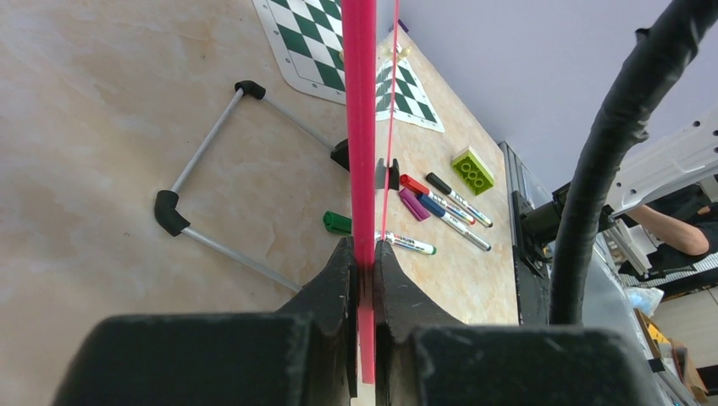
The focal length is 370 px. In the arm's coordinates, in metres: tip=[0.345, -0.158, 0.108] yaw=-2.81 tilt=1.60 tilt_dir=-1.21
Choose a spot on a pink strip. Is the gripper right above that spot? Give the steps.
Pink strip: pixel (362, 51)
Going straight down, the gripper lands at: (253, 327)
Gap right in the image ≈ -0.059 m (as if seen from straight overhead; perspective puts the point's pixel right of the landing spot)
Gap up in the image ≈ -0.019 m (as if seen from straight overhead; perspective puts the point's pixel above the landing spot)
Image right, in the arm's axes = (cos(yaw), sin(yaw)) = (cos(-2.81), sin(-2.81)) = (-0.946, -0.326)
Image up, in the arm's axes = (-sin(yaw), cos(yaw)) = (0.326, -0.946)
Move = gap right × image right + gap up × image up = -0.059 × (-0.946, -0.326) + (-0.019) × (0.326, -0.946) = (0.050, 0.037) m
Target = tip + move = (0.345, -0.158) + (0.050, 0.037) = (0.395, -0.121) m
Length of the move = √(0.050² + 0.037²) = 0.062 m
Lined up (within 0.02 m)? 0.062 ≥ 0.02, so no
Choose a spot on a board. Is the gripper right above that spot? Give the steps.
Board: pixel (300, 21)
Going straight down, the gripper lands at: (253, 327)
Gap right in the image ≈ -0.030 m (as if seen from straight overhead; perspective puts the point's pixel right of the landing spot)
Gap up in the image ≈ 0.361 m
Image right, in the arm's axes = (cos(yaw), sin(yaw)) = (cos(-2.81), sin(-2.81)) = (-0.946, -0.326)
Image up, in the arm's axes = (-sin(yaw), cos(yaw)) = (0.326, -0.946)
Move = gap right × image right + gap up × image up = -0.030 × (-0.946, -0.326) + 0.361 × (0.326, -0.946) = (0.146, -0.332) m
Target = tip + move = (0.345, -0.158) + (0.146, -0.332) = (0.491, -0.490) m
Length of the move = √(0.146² + (-0.332)²) = 0.363 m
Lined up (within 0.02 m)? 0.363 ≥ 0.02, so no
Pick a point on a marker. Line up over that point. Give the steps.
Marker: pixel (434, 181)
Going straight down, the gripper lands at: (253, 327)
Gap right in the image ≈ 0.194 m
Gap up in the image ≈ 0.247 m
Image right, in the arm's axes = (cos(yaw), sin(yaw)) = (cos(-2.81), sin(-2.81)) = (-0.946, -0.326)
Image up, in the arm's axes = (-sin(yaw), cos(yaw)) = (0.326, -0.946)
Move = gap right × image right + gap up × image up = 0.194 × (-0.946, -0.326) + 0.247 × (0.326, -0.946) = (-0.103, -0.297) m
Target = tip + move = (0.345, -0.158) + (-0.103, -0.297) = (0.242, -0.455) m
Length of the move = √((-0.103)² + (-0.297)²) = 0.314 m
Lined up before moving (within 0.02 m)? 0.314 ≥ 0.02, so no
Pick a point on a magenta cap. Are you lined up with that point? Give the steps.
Magenta cap: pixel (407, 196)
Going straight down, the gripper lands at: (253, 327)
Gap right in the image ≈ 0.139 m
Gap up in the image ≈ 0.186 m
Image right, in the arm's axes = (cos(yaw), sin(yaw)) = (cos(-2.81), sin(-2.81)) = (-0.946, -0.326)
Image up, in the arm's axes = (-sin(yaw), cos(yaw)) = (0.326, -0.946)
Move = gap right × image right + gap up × image up = 0.139 × (-0.946, -0.326) + 0.186 × (0.326, -0.946) = (-0.071, -0.221) m
Target = tip + move = (0.345, -0.158) + (-0.071, -0.221) = (0.274, -0.379) m
Length of the move = √((-0.071)² + (-0.221)²) = 0.232 m
Lined up (within 0.02 m)? 0.232 ≥ 0.02, so no
